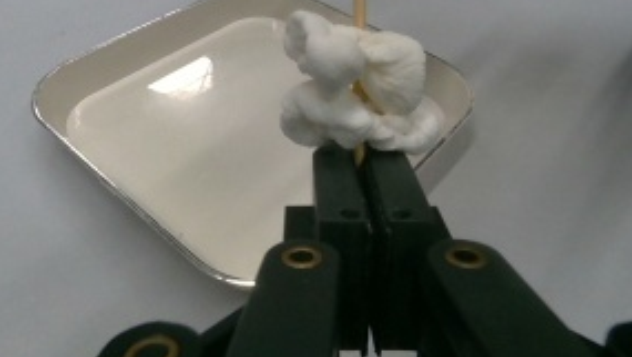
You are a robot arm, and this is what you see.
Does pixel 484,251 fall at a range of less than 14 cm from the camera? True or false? True.
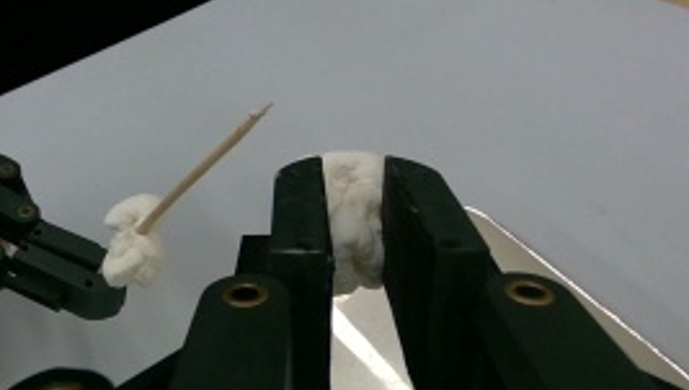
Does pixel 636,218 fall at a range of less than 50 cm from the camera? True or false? True.
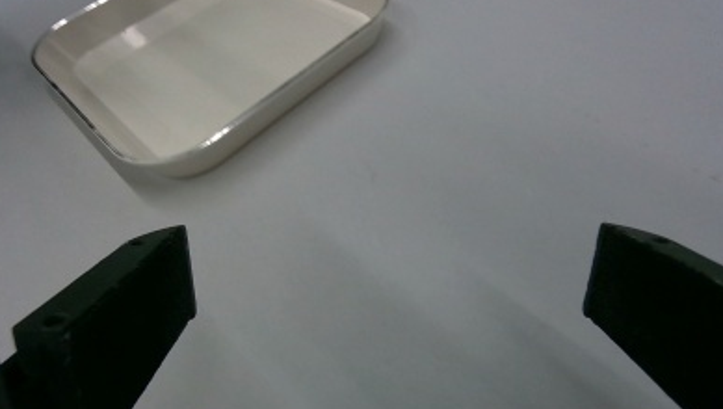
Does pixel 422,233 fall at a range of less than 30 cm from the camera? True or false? True.
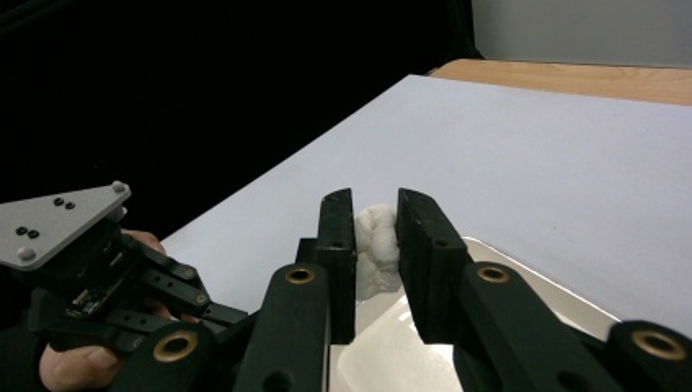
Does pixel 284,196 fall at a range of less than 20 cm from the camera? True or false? False.
